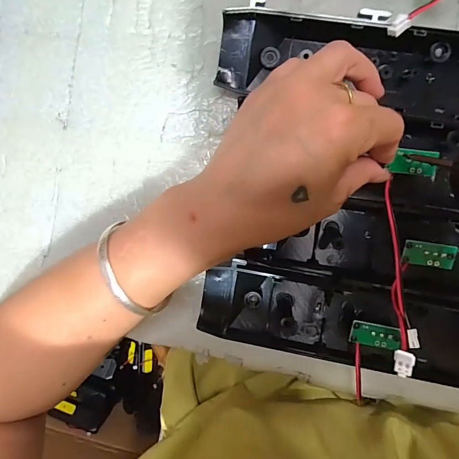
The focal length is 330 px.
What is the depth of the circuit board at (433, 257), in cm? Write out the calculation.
Edge pixels: (402, 251), (456, 259)
Physical size ~ 3.3 cm
Apparent size = sqrt((456 - 402)**2 + (259 - 251)**2) = 55 px
Depth = focal length * physical size / apparent size = 330 * 3.3 / 55 = 19.8 cm
